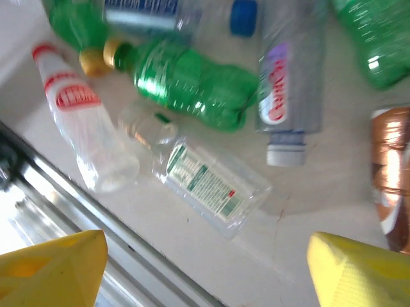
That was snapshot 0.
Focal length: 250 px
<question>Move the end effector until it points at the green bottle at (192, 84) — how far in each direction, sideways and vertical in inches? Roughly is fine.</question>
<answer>Left: 0 inches, up: 1 inch.</answer>
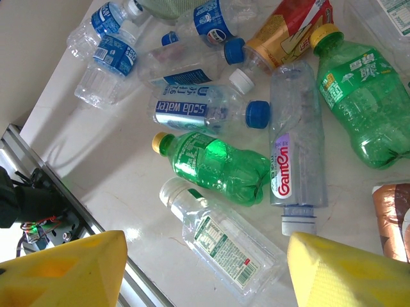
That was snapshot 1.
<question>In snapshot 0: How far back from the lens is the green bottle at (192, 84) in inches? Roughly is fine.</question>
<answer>9 inches.</answer>
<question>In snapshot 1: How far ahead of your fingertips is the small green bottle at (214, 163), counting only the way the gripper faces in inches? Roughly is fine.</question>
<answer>7 inches.</answer>
